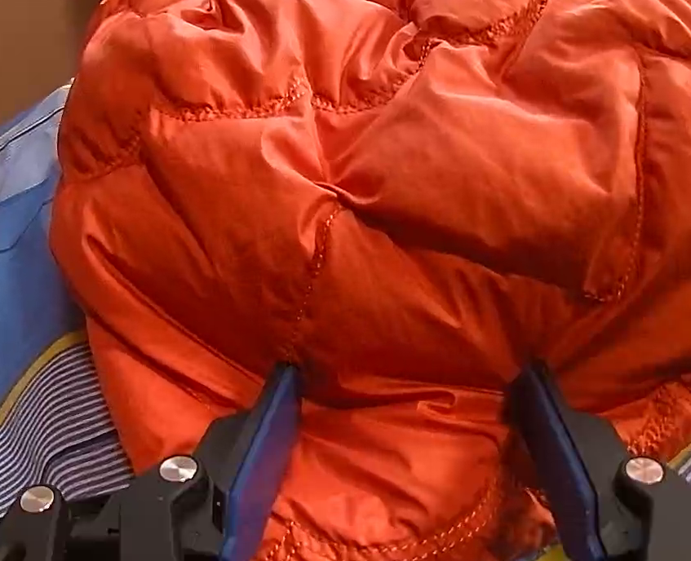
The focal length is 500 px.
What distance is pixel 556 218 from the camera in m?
0.093

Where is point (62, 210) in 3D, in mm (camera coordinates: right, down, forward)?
(-87, -20, 135)

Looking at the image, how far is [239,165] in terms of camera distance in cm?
11.3

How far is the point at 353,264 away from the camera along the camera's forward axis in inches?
4.19

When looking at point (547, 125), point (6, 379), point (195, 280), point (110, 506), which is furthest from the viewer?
point (6, 379)

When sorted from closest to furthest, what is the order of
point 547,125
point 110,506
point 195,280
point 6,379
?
point 110,506, point 547,125, point 195,280, point 6,379

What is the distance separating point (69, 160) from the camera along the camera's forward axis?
13.6cm

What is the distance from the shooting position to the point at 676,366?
0.319 ft

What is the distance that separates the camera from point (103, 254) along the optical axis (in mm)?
128

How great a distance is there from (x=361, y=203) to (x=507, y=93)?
0.045 meters

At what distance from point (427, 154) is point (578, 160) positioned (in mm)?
32

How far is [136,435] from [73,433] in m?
0.059

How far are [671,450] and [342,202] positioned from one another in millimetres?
104

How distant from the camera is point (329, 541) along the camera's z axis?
0.319 ft

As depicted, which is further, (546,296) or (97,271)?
(97,271)

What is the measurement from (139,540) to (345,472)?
2.14 inches

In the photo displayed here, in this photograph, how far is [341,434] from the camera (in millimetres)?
113

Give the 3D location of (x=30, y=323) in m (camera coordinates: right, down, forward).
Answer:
(-0.146, 0.021, 0.198)

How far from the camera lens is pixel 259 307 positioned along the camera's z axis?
115mm

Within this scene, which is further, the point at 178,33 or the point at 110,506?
the point at 178,33

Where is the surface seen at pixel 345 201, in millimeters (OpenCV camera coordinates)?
(0, -17, 109)

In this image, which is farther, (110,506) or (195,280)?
(195,280)

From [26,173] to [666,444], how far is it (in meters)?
0.376
